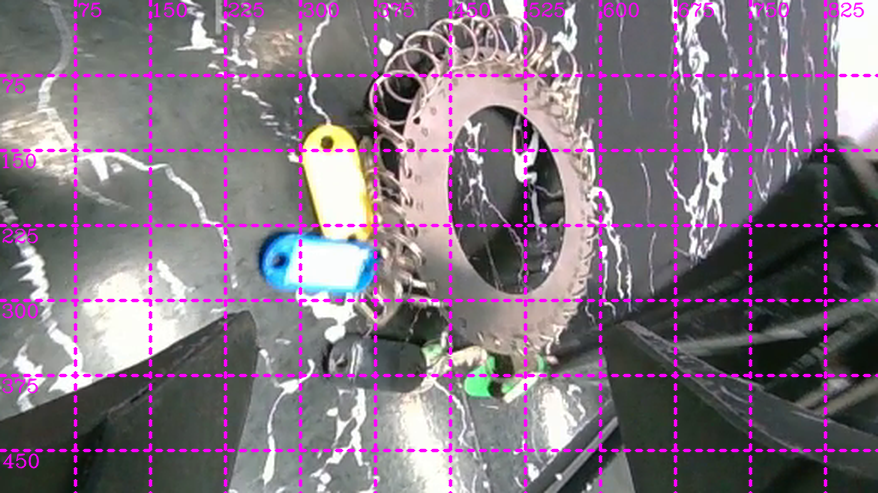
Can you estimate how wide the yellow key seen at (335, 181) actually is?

approx. 2.2 centimetres

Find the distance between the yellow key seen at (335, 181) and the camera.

approx. 24.9 centimetres

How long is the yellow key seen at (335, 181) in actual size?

approx. 4.5 centimetres

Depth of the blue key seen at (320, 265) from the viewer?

approx. 25.0 centimetres

